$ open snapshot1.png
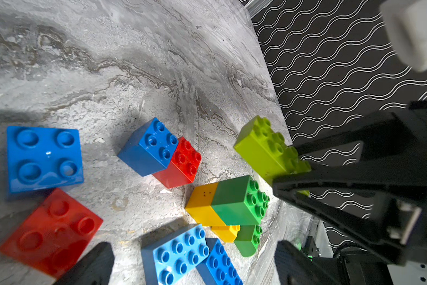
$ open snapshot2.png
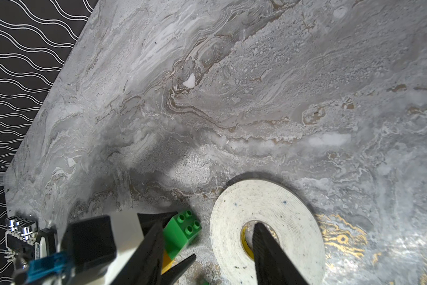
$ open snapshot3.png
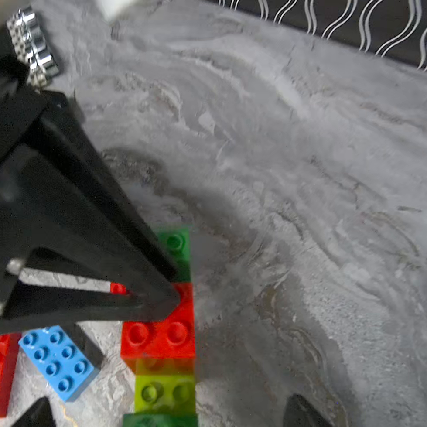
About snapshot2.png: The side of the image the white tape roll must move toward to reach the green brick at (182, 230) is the left.
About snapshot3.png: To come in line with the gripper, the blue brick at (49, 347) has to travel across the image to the right.
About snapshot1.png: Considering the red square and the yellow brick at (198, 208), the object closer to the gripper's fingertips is the red square.
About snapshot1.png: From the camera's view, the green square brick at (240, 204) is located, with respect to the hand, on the right.
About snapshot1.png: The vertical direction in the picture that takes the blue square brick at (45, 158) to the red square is down.
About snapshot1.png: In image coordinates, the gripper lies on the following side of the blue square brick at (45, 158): right.
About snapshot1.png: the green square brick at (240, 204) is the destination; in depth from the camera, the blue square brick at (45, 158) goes farther
